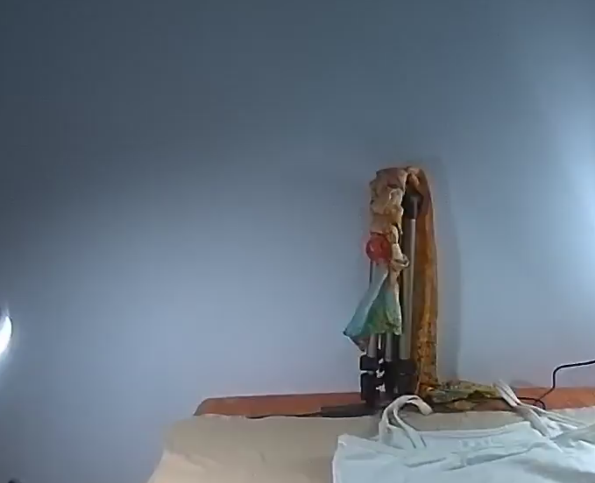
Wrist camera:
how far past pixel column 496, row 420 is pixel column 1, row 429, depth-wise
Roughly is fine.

~0.24 metres

